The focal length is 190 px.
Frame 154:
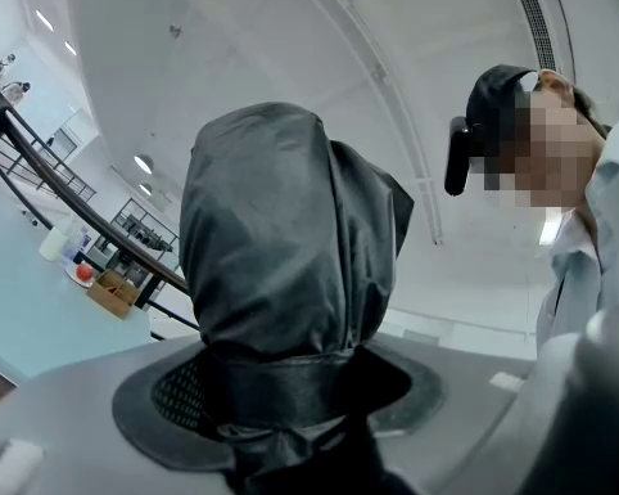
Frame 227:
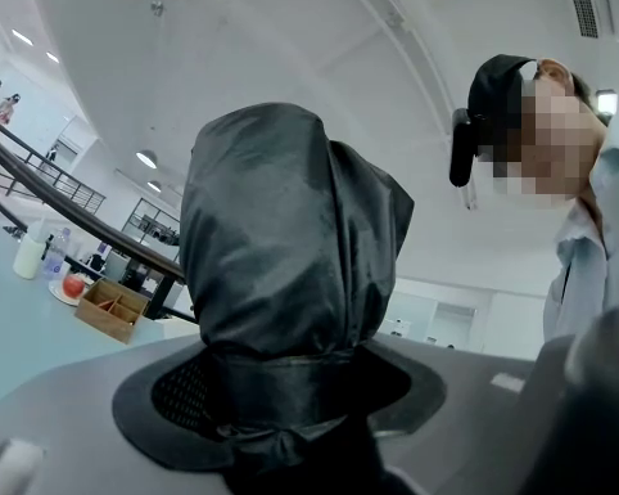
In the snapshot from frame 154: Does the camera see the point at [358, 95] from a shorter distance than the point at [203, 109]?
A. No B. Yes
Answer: B. Yes
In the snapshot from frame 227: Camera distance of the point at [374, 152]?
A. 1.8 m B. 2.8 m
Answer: B. 2.8 m
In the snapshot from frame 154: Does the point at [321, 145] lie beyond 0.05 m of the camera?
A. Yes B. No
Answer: A. Yes
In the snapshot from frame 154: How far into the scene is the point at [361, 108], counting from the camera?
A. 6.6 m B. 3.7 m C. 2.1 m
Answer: C. 2.1 m
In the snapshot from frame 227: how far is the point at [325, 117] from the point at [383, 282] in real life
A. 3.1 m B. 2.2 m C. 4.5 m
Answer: A. 3.1 m
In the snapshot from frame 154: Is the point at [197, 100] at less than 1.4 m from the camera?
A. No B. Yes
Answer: A. No
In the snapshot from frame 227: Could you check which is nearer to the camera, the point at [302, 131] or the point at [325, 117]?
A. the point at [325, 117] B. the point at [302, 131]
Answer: B. the point at [302, 131]
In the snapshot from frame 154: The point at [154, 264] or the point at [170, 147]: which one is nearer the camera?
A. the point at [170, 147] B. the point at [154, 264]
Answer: B. the point at [154, 264]
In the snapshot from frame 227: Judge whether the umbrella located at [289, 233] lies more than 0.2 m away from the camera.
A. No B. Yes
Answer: A. No
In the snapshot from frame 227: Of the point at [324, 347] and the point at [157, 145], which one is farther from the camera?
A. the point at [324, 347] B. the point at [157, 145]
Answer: B. the point at [157, 145]
